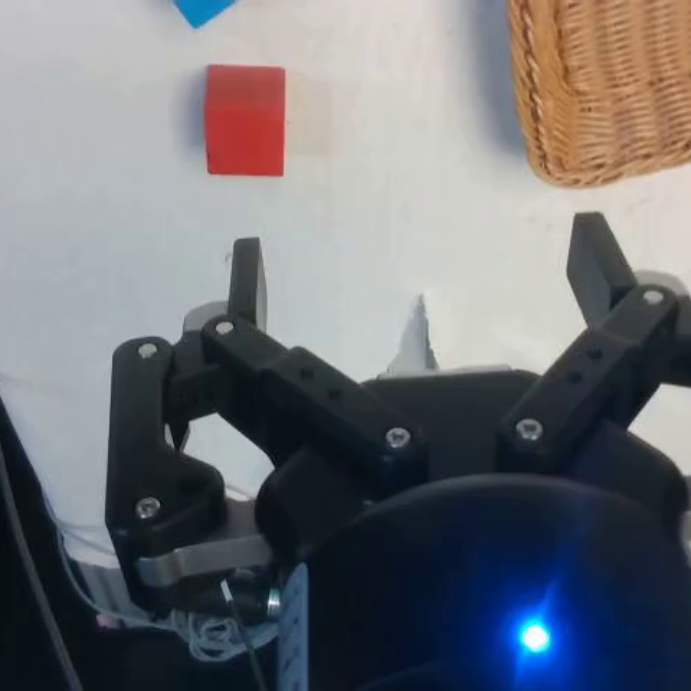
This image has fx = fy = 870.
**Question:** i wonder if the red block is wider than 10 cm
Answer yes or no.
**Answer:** No

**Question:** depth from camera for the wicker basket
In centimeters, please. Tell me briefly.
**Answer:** 55.5 cm, roughly.

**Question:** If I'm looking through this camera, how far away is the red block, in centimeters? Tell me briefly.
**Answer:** Looks like 52.9 cm.

